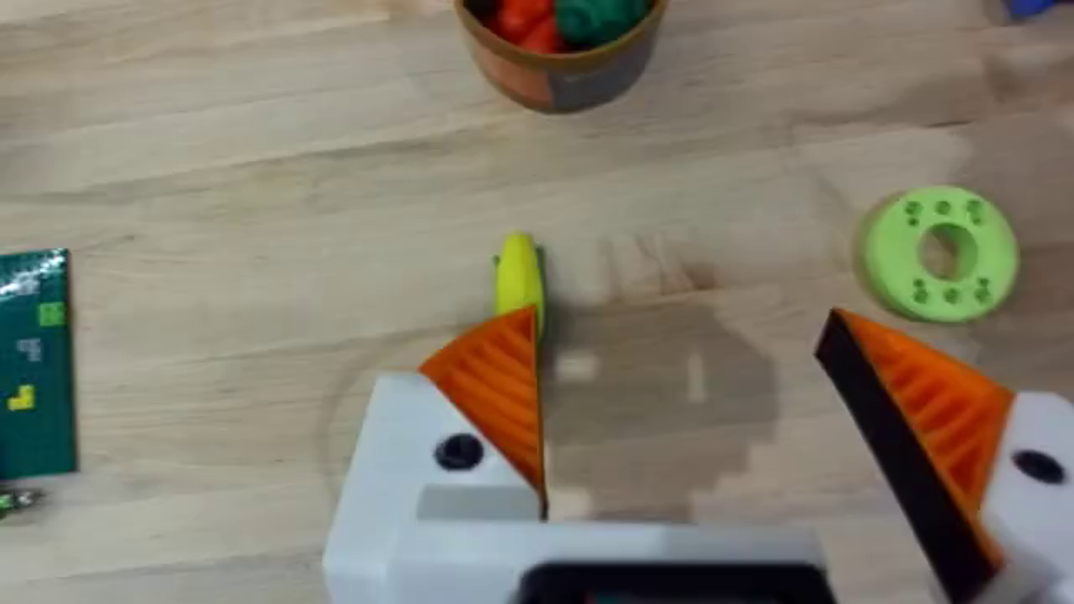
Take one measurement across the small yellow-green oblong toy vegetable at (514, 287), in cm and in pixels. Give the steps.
Actual span: about 3.2 cm
Edges: (495, 287), (544, 287)
Apparent span = 544 - 495 = 49 px
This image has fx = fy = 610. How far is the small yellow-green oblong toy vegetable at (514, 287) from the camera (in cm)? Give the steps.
Distance from the camera = focal length * actual span / apparent span = 610 * 3.2 / 49 = 39.8 cm
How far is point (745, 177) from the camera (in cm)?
42.7
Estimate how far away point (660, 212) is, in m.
0.428
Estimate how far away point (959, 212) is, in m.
0.397
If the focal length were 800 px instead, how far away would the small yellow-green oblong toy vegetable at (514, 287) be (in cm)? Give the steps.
Distance from the camera = focal length * actual span / apparent span = 800 * 3.2 / 49 = 52.2 cm
